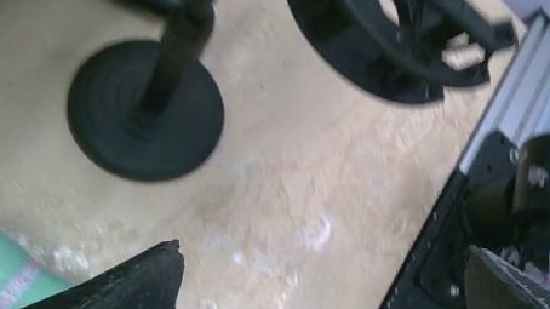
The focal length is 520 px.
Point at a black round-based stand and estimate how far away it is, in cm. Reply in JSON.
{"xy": [149, 146], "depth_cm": 36.8}
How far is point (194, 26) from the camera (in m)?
0.27
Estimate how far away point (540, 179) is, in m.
0.40
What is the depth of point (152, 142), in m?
0.37
